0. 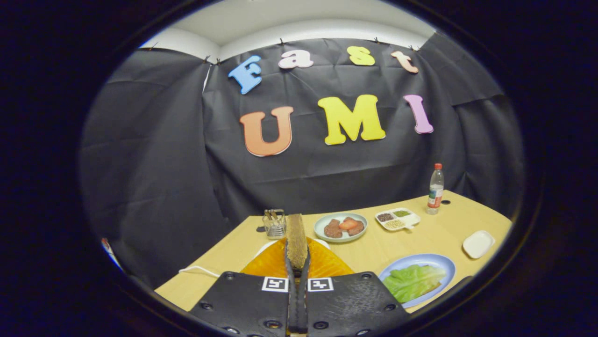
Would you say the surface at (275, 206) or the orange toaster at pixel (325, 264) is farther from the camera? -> surface at (275, 206)
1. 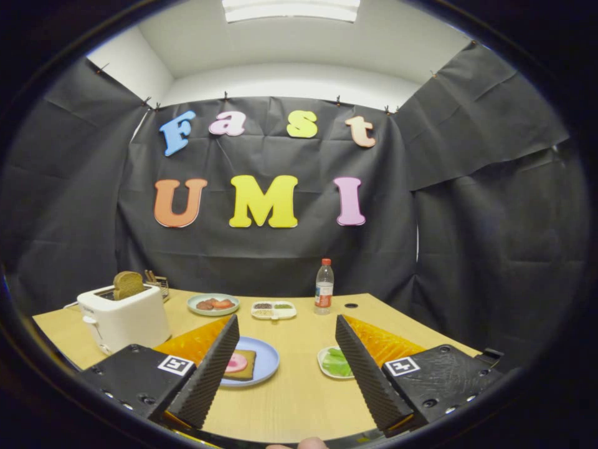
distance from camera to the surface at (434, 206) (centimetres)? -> 90.6
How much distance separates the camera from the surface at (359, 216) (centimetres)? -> 108.0
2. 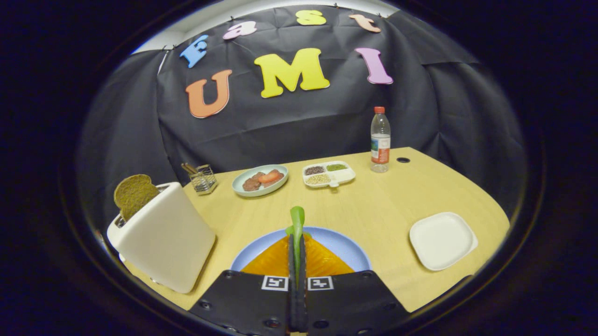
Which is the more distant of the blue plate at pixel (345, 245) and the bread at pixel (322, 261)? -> blue plate
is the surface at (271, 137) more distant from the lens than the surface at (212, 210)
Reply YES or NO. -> YES
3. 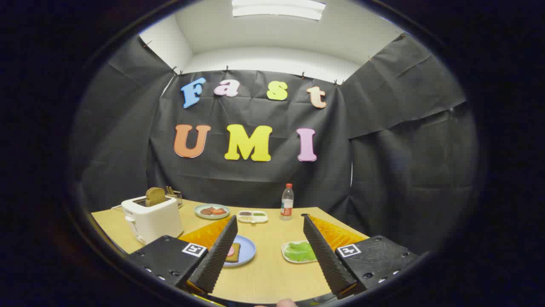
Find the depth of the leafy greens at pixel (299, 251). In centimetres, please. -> 33.3
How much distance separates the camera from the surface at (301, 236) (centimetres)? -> 46.6
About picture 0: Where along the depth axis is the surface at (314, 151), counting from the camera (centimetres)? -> 81.9
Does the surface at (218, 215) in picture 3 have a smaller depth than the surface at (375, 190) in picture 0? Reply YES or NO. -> YES
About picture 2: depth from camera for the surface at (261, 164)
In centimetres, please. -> 81.4
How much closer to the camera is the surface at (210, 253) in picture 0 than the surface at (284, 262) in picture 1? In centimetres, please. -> 61.8
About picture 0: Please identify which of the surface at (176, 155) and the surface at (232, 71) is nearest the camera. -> surface at (176, 155)
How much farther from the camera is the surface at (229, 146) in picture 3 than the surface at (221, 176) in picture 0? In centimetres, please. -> 19.7
